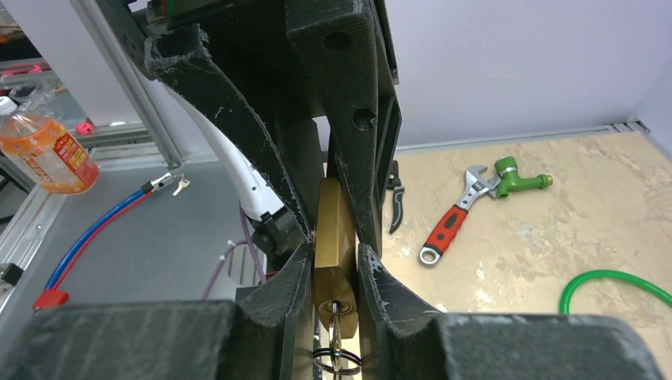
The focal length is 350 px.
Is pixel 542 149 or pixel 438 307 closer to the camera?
pixel 438 307

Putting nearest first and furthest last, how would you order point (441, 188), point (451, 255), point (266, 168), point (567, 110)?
point (266, 168)
point (451, 255)
point (441, 188)
point (567, 110)

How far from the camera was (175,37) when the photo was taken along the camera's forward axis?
0.099 metres

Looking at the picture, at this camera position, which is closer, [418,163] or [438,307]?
[438,307]

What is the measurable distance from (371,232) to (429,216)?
48.5 centimetres

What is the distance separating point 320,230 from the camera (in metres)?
0.126

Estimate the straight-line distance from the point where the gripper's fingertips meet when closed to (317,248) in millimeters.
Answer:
29

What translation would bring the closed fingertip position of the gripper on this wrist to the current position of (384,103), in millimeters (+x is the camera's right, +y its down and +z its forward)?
(22, -69, 13)

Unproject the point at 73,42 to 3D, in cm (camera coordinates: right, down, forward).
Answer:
(-55.9, -31.7, 70.6)

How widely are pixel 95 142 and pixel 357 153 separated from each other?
1009 mm

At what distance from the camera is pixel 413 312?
7.6 centimetres

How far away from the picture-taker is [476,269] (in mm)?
546

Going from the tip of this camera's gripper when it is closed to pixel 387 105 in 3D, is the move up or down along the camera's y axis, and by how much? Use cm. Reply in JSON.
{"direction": "up", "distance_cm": 6.8}

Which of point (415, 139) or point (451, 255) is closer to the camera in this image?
point (451, 255)

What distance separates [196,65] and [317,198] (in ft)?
0.250

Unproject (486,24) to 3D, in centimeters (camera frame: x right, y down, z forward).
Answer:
(25.6, -30.4, 60.8)

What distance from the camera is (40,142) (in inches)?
23.40

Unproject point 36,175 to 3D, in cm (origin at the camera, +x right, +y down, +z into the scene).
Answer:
(-57.6, -3.6, 64.1)

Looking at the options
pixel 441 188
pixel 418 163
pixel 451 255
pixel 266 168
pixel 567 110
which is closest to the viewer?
pixel 266 168

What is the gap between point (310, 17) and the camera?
0.090 metres

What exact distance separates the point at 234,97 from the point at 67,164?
2.346 ft

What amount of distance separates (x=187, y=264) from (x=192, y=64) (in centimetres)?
54.5

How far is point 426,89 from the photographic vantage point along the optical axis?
69.8cm

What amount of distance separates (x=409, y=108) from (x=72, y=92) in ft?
2.651

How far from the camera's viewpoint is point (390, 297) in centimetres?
8.6

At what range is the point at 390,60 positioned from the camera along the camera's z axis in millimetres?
165

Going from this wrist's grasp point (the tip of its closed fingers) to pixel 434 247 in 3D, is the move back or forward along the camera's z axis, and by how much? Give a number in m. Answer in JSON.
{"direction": "forward", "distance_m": 0.412}
